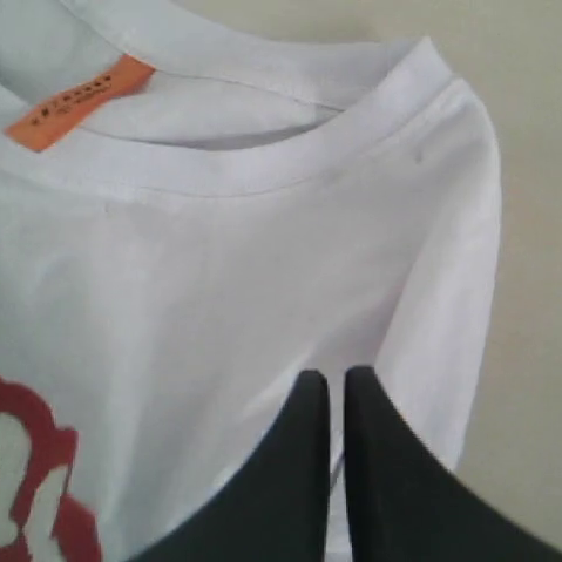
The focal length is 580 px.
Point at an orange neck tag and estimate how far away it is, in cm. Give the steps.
Position in the image: (59, 115)
Edge pixels: (18, 142), (141, 62)
Apparent size = sqrt((141 - 18)^2 + (142 - 62)^2) = 147 px
Actual size ≈ 5.5 cm
Distance = focal length * actual size / apparent size = 580 * 5.5 / 147 = 21.7 cm
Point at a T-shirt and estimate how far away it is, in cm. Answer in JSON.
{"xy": [270, 215], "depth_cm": 21.1}
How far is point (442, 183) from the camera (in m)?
0.199
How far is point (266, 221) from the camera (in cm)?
21.1
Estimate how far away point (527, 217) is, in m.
0.200
